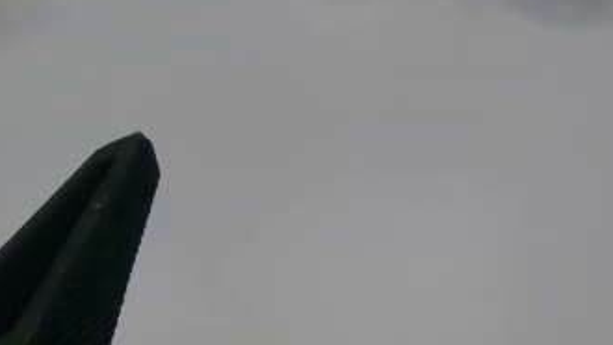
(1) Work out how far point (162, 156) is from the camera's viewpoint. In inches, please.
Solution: 12.7
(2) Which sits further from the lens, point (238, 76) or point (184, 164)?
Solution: point (238, 76)
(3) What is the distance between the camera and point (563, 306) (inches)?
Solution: 9.9
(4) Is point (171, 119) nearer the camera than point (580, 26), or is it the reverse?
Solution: point (171, 119)
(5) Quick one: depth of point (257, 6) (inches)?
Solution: 17.5
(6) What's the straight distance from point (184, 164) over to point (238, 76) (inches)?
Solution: 3.3
